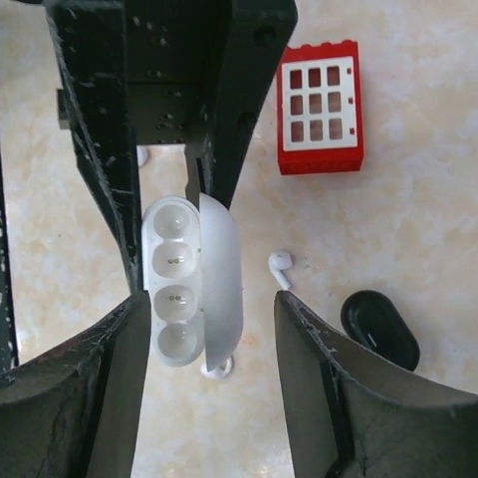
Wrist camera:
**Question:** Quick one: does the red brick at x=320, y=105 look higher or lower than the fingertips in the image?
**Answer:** Higher.

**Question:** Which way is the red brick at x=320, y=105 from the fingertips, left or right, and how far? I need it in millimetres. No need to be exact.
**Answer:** Right: 78 millimetres.

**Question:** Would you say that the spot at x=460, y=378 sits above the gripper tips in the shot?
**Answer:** No.

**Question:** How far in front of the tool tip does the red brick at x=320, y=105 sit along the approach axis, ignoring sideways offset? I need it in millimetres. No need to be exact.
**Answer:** About 213 millimetres.

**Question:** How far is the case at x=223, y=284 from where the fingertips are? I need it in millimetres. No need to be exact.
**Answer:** About 9 millimetres.

